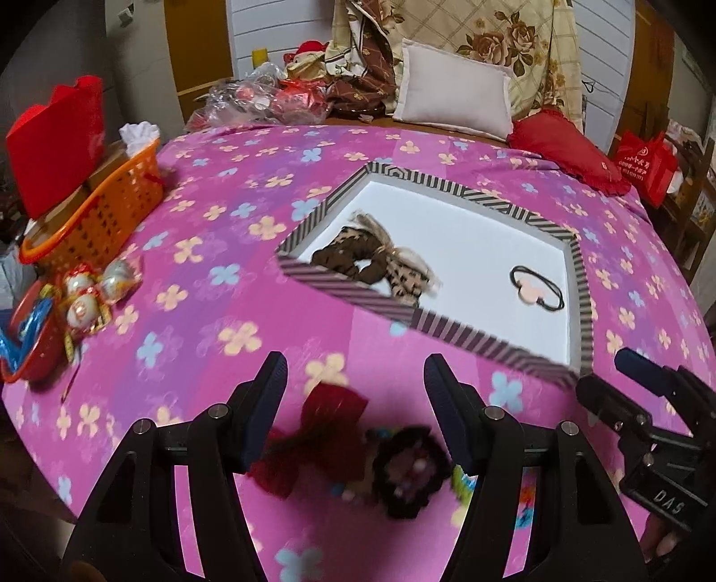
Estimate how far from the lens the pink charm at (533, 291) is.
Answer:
The depth at the pink charm at (533, 291) is 10.5 inches.
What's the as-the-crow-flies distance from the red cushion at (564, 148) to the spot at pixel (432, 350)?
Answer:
The distance from the red cushion at (564, 148) to the spot at pixel (432, 350) is 29.9 inches.
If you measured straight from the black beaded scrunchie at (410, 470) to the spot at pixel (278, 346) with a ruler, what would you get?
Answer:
Measured in 3D, the distance from the black beaded scrunchie at (410, 470) to the spot at pixel (278, 346) is 6.0 inches.
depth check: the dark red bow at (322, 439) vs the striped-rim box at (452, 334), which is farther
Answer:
As for the dark red bow at (322, 439) and the striped-rim box at (452, 334), the farther away is the striped-rim box.
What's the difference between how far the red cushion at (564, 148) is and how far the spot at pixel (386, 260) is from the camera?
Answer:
The distance from the camera to the red cushion at (564, 148) minus the distance to the spot at pixel (386, 260) comes out to 10.2 inches.
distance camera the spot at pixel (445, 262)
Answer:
From where the picture was taken, the spot at pixel (445, 262) is about 11.8 inches away.
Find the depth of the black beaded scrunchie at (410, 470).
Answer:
Relative to the camera, the black beaded scrunchie at (410, 470) sits at a depth of 6.6 inches.
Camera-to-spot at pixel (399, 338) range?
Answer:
The camera is separated from the spot at pixel (399, 338) by 9.6 inches.
